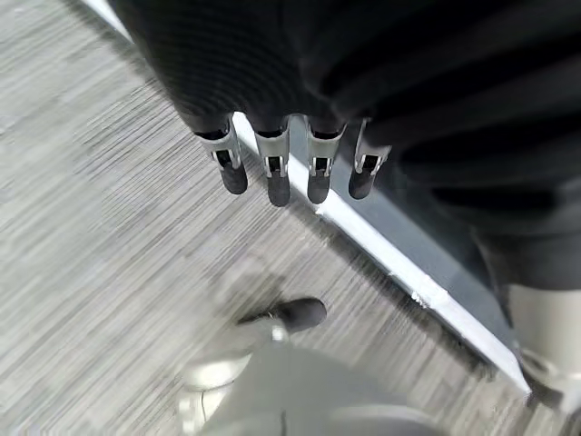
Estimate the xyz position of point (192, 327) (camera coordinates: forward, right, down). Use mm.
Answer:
(514, -189, 168)

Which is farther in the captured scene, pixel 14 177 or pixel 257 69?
pixel 14 177

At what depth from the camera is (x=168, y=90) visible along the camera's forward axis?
0.079m

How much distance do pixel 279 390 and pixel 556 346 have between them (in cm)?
20.3

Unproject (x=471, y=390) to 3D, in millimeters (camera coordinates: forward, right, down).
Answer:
(557, 341, 305)

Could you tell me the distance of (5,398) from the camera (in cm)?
45.2

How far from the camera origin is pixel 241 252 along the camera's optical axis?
1.792 feet

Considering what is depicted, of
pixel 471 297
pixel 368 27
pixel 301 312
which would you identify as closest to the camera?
pixel 368 27

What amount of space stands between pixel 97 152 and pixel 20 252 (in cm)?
21.7

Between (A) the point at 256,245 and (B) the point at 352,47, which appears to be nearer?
(B) the point at 352,47

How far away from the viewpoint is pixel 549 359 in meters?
0.089

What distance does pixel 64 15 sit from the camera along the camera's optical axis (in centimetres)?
56.7

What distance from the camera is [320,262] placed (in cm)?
56.5

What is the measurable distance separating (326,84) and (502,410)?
74.3 cm

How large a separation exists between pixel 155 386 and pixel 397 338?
17.68 inches

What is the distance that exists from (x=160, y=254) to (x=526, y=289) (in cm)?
54.5

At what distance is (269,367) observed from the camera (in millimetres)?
294

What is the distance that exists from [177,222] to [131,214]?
8.2cm

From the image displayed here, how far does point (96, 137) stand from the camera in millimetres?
537

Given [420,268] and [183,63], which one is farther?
[420,268]

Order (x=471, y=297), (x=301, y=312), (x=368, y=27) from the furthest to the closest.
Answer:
(x=301, y=312), (x=471, y=297), (x=368, y=27)

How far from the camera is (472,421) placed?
21.57 inches

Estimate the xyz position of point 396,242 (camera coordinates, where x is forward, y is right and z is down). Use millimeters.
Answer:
(444, 155, 13)
